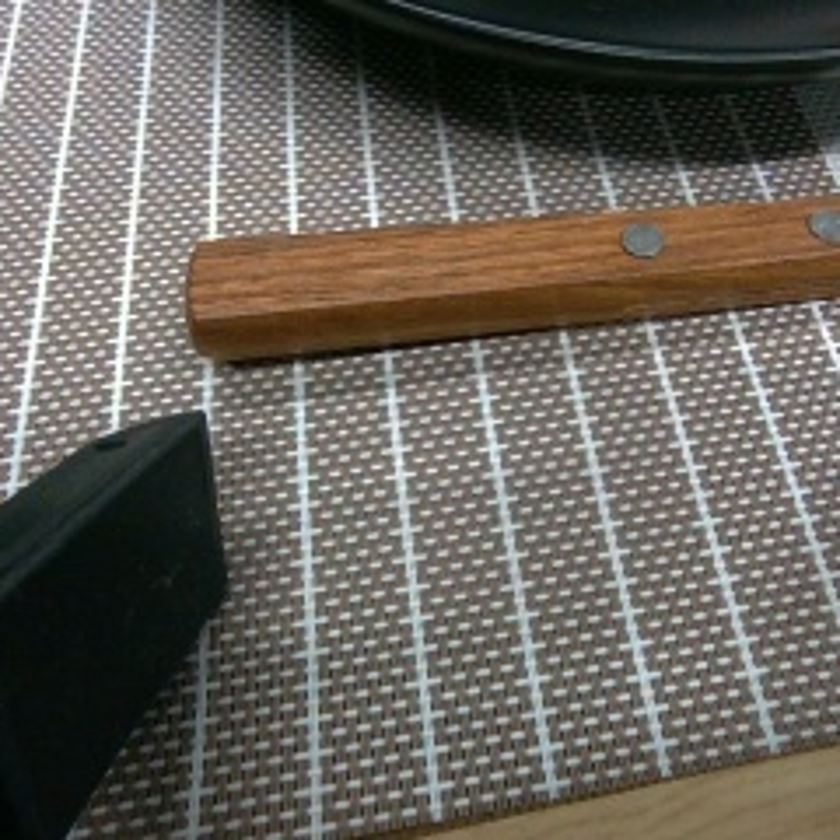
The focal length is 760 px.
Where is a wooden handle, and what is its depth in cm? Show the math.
Pixel: (292, 295)
Opposite edges: (536, 220), (543, 328)
Size in the image = √((543 − 536)² + (328 − 220)²) = 108 px
Physical size ≈ 1.5 cm
Depth = focal length × physical size ÷ size in the image = 760 × 1.5 ÷ 108 = 10.6 cm
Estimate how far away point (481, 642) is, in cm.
9.0
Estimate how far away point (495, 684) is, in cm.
8.8
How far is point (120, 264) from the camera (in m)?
0.116
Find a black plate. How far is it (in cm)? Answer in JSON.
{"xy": [747, 43], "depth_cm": 11.5}
